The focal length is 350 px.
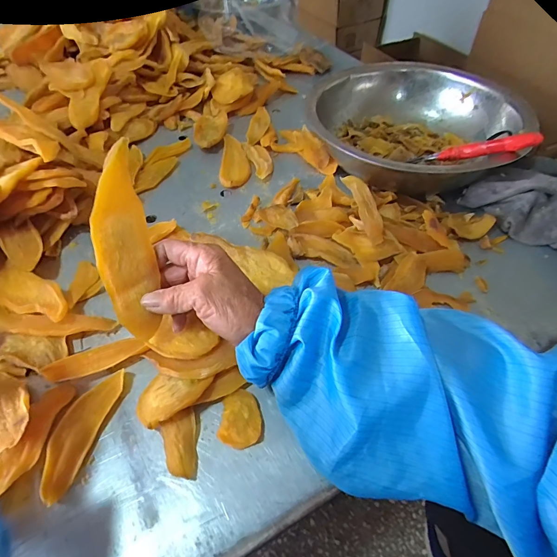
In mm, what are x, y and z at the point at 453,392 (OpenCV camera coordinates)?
(119, 78, 240)

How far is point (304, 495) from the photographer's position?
0.874ft

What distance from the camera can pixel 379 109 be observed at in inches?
21.77

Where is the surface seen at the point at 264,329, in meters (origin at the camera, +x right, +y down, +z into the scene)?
(-0.010, 0.036, 0.249)

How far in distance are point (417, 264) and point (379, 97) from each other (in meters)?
0.31

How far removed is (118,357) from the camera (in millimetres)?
321

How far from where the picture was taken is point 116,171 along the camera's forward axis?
27.0 cm

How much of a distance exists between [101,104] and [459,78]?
542 mm

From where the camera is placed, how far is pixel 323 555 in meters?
0.82

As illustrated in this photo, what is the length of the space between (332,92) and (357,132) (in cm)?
6.9

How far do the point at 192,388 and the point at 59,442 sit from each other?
0.366 ft

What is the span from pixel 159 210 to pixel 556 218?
0.48 metres

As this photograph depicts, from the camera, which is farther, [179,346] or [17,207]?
[17,207]

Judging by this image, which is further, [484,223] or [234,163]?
[234,163]

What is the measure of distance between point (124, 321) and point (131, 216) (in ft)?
0.27

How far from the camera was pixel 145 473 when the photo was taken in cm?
27.6

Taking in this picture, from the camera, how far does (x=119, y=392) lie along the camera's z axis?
0.31 metres

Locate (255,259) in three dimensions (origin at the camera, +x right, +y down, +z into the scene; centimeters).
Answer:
(-2.5, -2.1, 38.5)

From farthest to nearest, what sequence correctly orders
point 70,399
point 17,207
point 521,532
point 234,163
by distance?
point 234,163 → point 17,207 → point 70,399 → point 521,532

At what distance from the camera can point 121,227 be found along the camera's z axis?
0.889 feet

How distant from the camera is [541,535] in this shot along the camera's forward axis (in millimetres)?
233

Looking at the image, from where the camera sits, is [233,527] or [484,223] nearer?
[233,527]

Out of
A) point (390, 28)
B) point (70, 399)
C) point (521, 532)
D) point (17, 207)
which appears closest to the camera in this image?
point (521, 532)
